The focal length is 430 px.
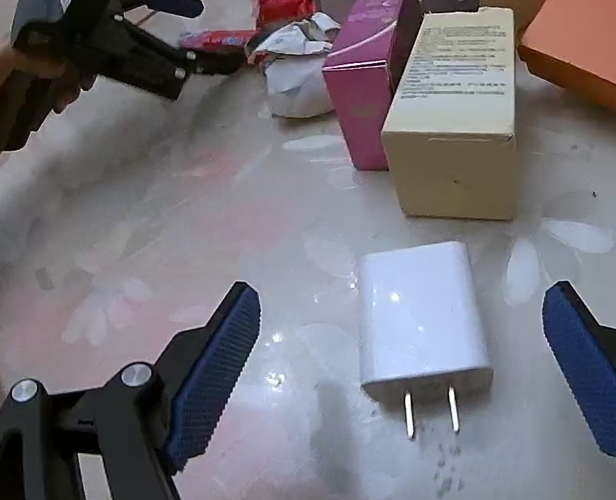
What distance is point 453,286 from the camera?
120 mm

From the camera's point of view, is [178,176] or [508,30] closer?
[508,30]

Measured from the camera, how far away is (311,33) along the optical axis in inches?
8.61

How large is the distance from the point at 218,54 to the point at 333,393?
0.796ft

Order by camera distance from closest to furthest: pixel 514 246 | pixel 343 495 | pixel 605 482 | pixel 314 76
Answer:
pixel 605 482 < pixel 343 495 < pixel 514 246 < pixel 314 76

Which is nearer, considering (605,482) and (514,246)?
(605,482)

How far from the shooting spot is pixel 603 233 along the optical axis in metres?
0.14

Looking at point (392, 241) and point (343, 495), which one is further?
point (392, 241)

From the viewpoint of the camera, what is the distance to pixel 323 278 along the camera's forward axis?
17.1cm

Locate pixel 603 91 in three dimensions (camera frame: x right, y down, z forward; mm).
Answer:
(129, -67, 147)

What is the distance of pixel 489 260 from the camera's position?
0.492ft

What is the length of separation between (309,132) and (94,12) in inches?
5.92

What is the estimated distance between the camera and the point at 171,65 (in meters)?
0.25

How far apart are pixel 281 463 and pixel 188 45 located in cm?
26.0

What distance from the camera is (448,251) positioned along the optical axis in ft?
0.42

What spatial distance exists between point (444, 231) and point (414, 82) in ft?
0.20

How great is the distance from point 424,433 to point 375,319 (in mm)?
41

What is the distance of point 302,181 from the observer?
0.21 metres

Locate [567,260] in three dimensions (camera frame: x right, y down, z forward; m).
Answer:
(0.094, 0.007, 0.138)

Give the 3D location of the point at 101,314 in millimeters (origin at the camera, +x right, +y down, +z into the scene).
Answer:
(-104, 35, 197)

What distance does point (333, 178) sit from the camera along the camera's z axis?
201mm

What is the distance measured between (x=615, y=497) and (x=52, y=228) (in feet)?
1.05

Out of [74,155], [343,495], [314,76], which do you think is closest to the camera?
[343,495]
